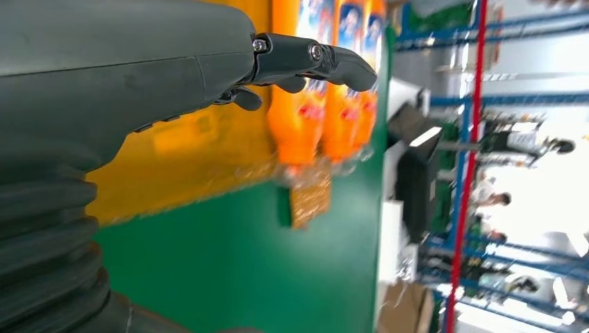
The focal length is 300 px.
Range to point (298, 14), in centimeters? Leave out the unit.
36.8

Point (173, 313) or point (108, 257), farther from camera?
point (173, 313)

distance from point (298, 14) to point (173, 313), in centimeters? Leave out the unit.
37.7

